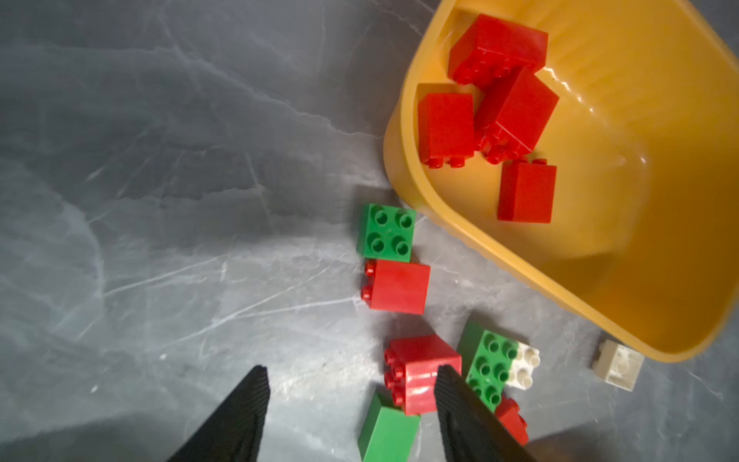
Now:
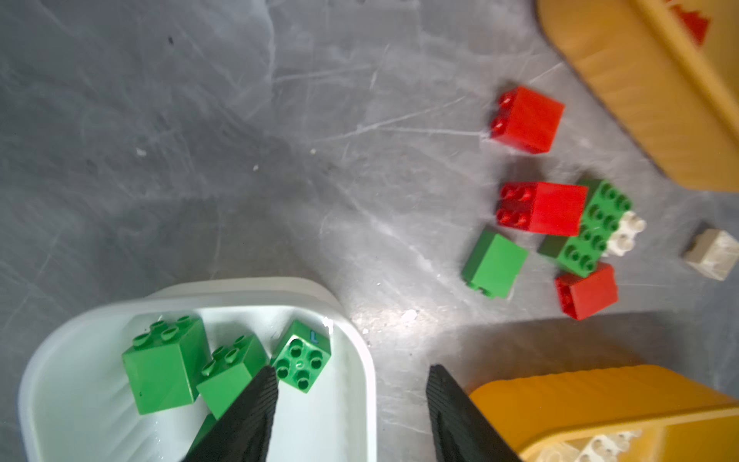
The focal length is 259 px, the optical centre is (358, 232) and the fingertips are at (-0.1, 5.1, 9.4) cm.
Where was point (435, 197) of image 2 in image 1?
[314, 371]
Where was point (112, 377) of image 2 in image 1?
out of view
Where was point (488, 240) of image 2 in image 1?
[375, 414]
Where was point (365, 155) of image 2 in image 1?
[226, 347]
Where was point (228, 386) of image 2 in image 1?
out of view
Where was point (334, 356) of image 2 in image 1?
out of view
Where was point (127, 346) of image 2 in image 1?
out of view
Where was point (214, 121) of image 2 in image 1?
[35, 351]
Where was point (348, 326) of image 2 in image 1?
out of view
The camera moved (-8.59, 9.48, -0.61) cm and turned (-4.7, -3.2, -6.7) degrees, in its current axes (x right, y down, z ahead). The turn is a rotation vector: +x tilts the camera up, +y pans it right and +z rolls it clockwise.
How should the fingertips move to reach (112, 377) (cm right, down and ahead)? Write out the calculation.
In image 1: out of view, so can't triangulate
Depth by eye ~ 15.3 cm
Right of the camera ~ -14.6 cm
Down from the camera ~ 8.1 cm
From the fingertips = (right, down, depth) - fingertips = (-14.6, 8.1, 15.3) - (-0.1, 5.1, 9.4) = (-14.5, 3.0, 5.9) cm
Would closing now pinch that exact spot? no
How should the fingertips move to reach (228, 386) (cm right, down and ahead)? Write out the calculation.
In image 1: out of view, so can't triangulate
Depth by eye ~ 15.8 cm
Right of the camera ~ -7.9 cm
Down from the camera ~ 8.8 cm
From the fingertips = (right, down, depth) - fingertips = (-7.9, 8.8, 15.8) - (-0.1, 5.1, 9.4) = (-7.8, 3.7, 6.4) cm
Would closing now pinch that exact spot? no
